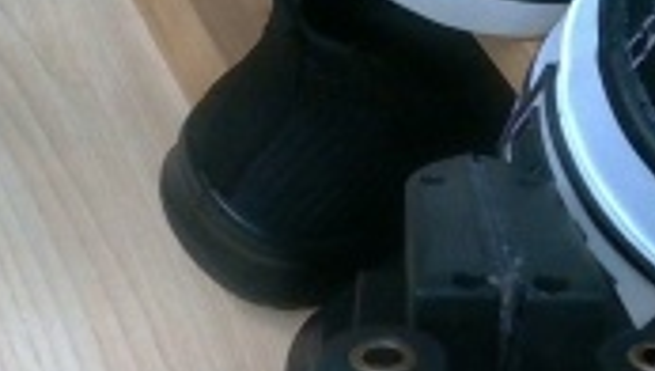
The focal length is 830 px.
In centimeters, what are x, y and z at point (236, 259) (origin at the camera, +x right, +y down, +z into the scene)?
(-2.9, 2.4, 27.4)

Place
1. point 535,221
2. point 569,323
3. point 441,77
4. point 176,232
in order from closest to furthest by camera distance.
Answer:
point 569,323 → point 535,221 → point 441,77 → point 176,232

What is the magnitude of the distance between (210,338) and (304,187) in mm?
81

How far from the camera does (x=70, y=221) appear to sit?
1.032ft

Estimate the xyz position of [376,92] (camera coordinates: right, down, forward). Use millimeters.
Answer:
(14, -26, 227)

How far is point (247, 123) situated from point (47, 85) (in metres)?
0.133

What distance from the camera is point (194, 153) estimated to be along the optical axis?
27.3 cm

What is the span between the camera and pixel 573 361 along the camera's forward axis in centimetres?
8.2

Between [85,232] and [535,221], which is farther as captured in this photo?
[85,232]

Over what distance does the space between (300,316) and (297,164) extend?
0.270 ft

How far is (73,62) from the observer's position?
0.352 meters

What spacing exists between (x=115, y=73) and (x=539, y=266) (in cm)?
29.2

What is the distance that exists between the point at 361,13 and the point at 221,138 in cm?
6.5

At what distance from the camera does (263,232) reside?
0.868 ft

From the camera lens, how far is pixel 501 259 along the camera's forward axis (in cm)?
9.0

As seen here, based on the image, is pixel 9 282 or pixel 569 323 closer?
pixel 569 323

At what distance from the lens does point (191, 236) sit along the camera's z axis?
283mm

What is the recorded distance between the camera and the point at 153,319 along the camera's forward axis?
30.0 centimetres

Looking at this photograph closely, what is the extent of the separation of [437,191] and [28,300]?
0.218 m

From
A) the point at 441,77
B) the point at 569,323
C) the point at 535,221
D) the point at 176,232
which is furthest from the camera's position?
the point at 176,232

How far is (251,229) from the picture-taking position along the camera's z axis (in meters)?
0.265

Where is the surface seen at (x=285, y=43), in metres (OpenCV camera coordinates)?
(-0.011, -0.038, 0.220)
